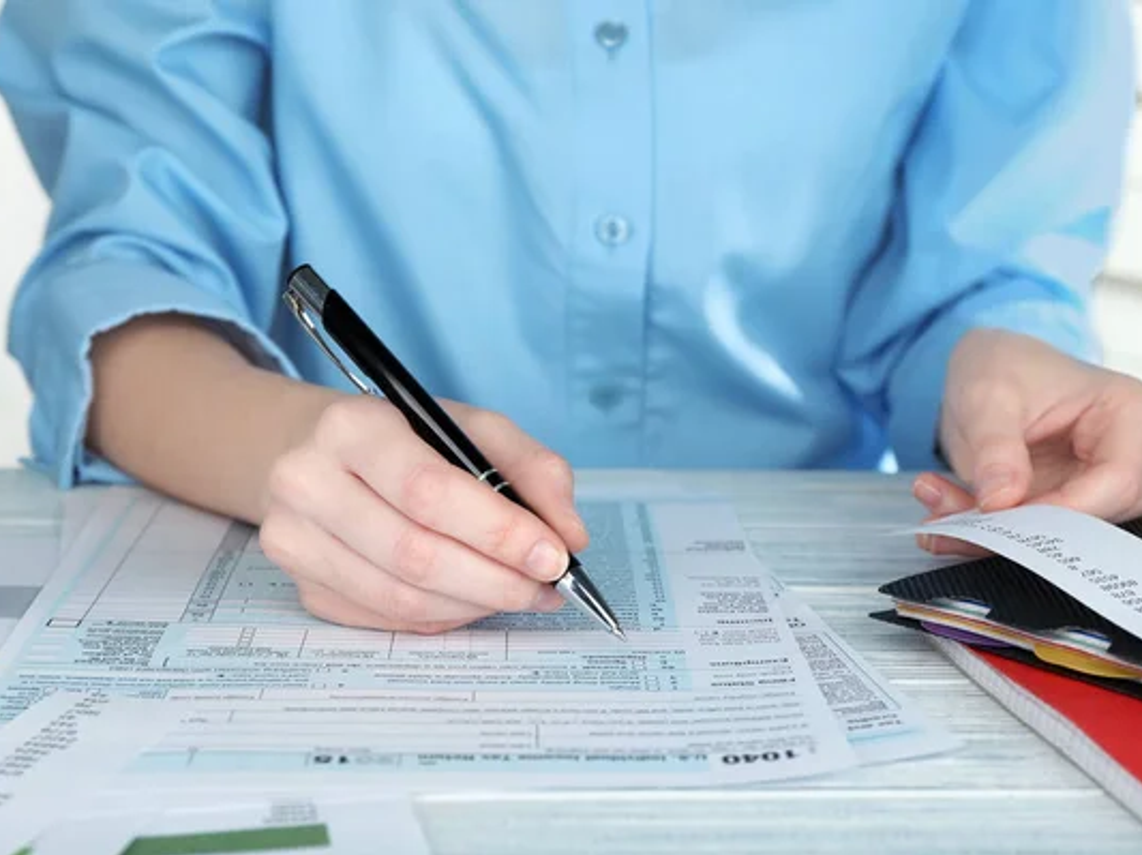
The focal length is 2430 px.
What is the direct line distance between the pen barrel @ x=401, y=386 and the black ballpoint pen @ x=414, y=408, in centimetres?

Roughly 0.7 centimetres

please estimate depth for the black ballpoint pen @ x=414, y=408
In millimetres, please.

Roughly 639 millimetres

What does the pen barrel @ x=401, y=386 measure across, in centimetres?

Roughly 0.9 centimetres

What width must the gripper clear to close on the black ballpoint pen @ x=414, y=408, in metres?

Roughly 0.008 metres

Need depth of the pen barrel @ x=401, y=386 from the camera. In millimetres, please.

Roughly 641 millimetres

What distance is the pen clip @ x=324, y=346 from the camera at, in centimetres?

Roughly 66.6 centimetres

